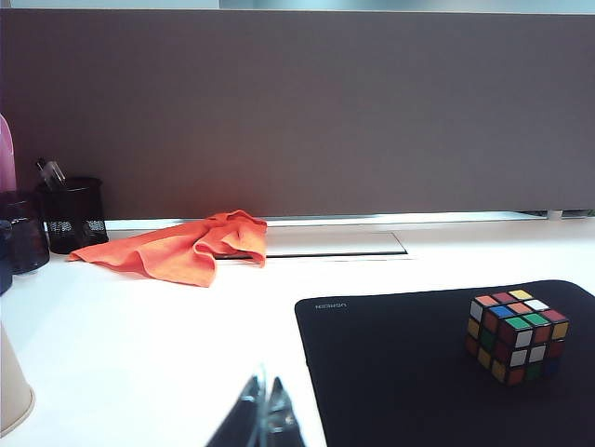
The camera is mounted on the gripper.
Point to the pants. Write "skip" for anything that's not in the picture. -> skip
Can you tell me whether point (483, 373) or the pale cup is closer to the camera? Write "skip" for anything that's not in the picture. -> the pale cup
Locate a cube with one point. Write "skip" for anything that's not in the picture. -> (518, 336)
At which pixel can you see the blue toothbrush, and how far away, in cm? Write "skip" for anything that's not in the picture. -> skip
